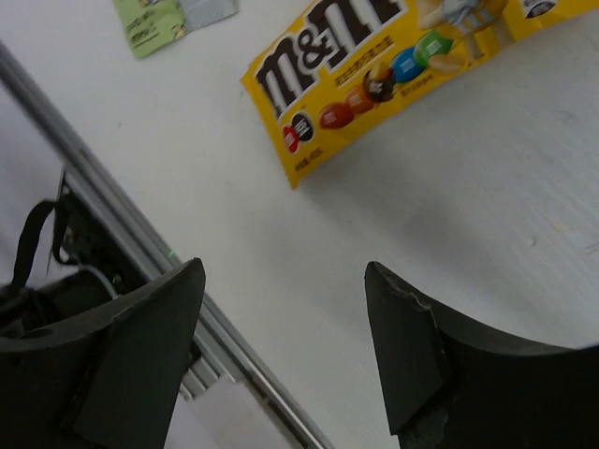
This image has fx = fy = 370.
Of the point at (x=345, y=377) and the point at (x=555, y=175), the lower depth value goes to the point at (x=555, y=175).
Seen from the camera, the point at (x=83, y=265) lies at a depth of 32 cm.
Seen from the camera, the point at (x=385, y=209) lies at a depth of 17 cm.
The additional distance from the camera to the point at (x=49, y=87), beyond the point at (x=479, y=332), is 23 cm.
